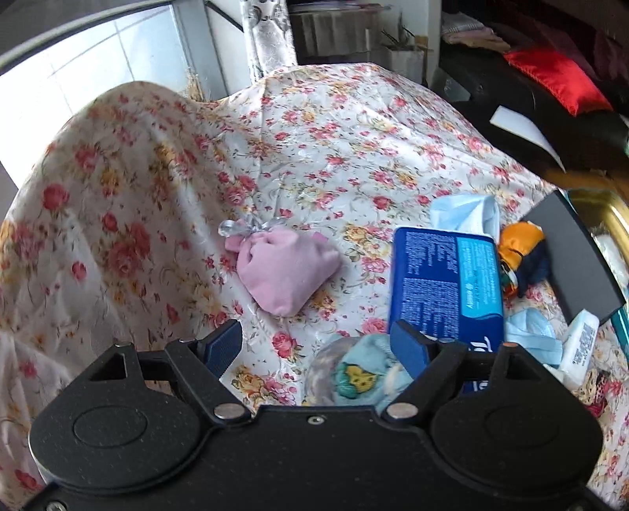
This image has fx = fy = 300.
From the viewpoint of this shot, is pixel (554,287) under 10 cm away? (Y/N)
N.

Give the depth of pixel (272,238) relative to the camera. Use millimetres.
261

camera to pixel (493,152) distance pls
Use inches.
15.0

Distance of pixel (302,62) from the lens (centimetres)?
69.9

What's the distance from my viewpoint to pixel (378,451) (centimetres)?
4.7

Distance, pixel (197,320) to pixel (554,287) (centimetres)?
35.5

